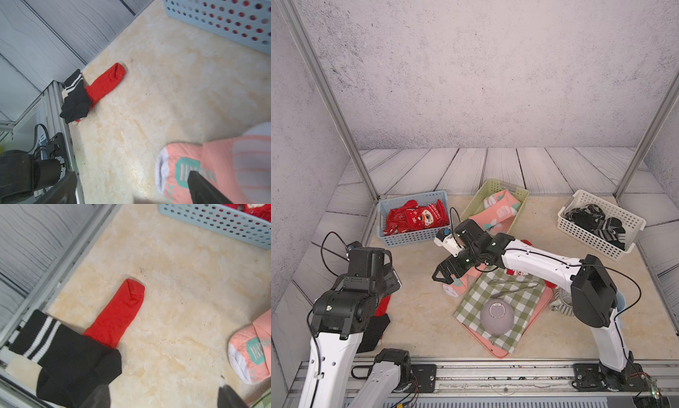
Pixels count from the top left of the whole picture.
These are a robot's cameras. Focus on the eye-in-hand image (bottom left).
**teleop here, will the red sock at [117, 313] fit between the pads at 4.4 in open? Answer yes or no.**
Yes

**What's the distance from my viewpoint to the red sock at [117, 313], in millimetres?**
Approx. 326 mm

